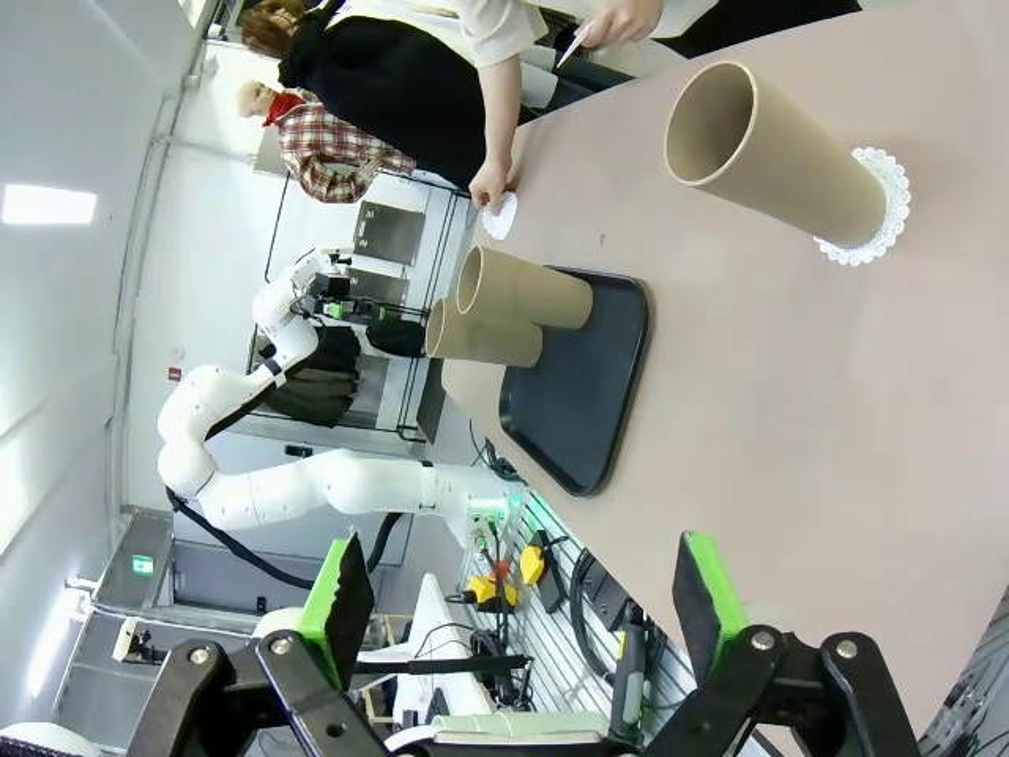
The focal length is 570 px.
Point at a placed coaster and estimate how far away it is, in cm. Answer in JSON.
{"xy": [498, 224], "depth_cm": 110.0}
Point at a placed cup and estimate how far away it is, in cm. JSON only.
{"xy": [498, 284], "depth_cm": 65.4}
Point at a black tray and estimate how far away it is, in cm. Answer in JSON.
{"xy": [562, 406], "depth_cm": 75.2}
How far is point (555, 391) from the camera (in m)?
0.778
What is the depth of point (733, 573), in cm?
43.4
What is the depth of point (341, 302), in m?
1.065
